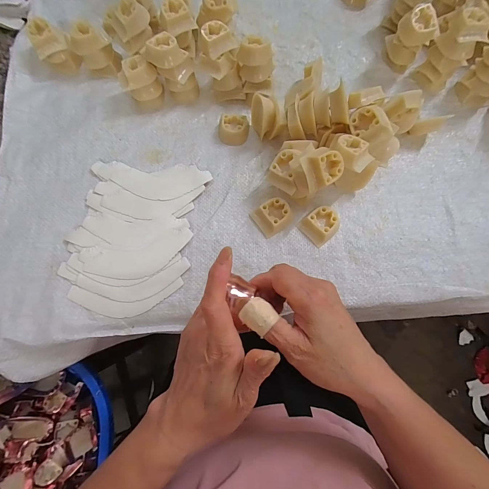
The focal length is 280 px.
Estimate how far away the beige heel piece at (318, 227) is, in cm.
32.1
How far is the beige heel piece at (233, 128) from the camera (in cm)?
35.3
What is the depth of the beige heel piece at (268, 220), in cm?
32.2
